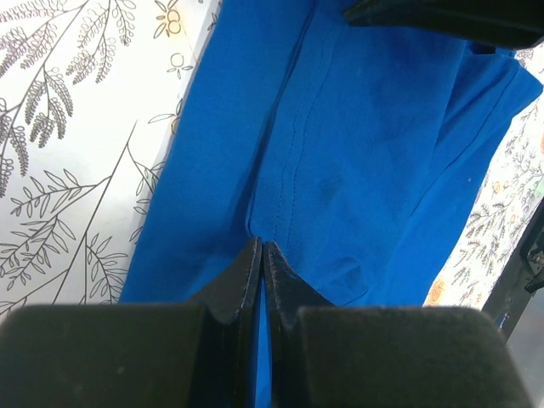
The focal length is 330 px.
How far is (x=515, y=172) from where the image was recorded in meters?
0.34

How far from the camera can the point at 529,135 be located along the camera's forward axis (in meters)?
0.33

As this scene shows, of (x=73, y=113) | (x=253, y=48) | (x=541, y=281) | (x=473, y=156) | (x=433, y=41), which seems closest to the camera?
(x=73, y=113)

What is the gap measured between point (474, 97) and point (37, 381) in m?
0.25

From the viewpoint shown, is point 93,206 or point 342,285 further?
point 342,285

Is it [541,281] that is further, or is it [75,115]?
[541,281]

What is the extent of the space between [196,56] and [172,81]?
15 mm

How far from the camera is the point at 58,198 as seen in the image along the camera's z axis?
13.0 cm

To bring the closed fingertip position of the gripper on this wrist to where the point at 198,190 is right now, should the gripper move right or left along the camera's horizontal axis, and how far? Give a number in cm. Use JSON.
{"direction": "left", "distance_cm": 2.9}

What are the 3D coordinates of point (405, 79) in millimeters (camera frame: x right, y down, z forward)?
(74, -67, 175)

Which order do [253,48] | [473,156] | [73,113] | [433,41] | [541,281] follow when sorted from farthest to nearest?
[541,281] → [473,156] → [433,41] → [253,48] → [73,113]

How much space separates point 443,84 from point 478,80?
0.169 ft

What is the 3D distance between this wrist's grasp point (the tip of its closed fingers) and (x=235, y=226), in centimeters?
2.0

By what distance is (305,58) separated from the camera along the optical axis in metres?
0.16

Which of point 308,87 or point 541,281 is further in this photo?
point 541,281

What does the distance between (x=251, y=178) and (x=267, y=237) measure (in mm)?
30

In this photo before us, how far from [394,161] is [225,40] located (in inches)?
4.29

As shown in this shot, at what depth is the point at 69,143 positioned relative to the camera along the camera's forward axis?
0.13 meters

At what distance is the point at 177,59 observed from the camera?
0.459 ft

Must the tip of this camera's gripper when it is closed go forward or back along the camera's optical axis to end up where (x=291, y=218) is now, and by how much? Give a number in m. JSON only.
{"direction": "forward", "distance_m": 0.019}

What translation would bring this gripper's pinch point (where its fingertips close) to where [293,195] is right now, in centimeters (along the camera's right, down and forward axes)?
(1.5, -2.4, 1.7)

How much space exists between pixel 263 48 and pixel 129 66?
0.192 ft

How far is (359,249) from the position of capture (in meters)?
0.19

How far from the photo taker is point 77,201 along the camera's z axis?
134mm

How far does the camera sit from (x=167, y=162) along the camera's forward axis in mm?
143

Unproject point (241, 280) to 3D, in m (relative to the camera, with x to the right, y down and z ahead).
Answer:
(-0.007, 0.021, 0.095)

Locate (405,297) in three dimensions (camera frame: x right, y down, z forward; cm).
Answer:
(10.4, 6.8, 24.7)
